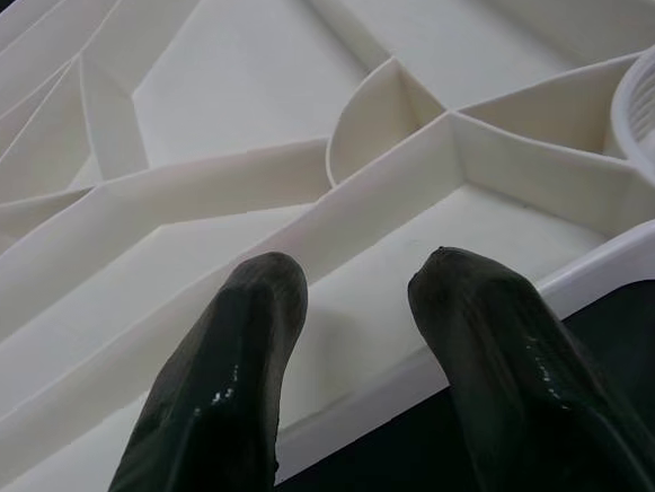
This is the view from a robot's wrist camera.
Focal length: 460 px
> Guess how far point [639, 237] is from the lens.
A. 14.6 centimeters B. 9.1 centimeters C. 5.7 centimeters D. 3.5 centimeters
B. 9.1 centimeters
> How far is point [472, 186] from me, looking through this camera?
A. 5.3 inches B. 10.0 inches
A. 5.3 inches
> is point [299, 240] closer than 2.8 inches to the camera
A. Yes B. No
B. No
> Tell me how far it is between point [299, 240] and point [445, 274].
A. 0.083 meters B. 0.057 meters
B. 0.057 meters
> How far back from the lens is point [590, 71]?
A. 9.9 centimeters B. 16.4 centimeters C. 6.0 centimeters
A. 9.9 centimeters
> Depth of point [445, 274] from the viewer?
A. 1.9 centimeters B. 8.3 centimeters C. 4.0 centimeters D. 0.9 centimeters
B. 8.3 centimeters
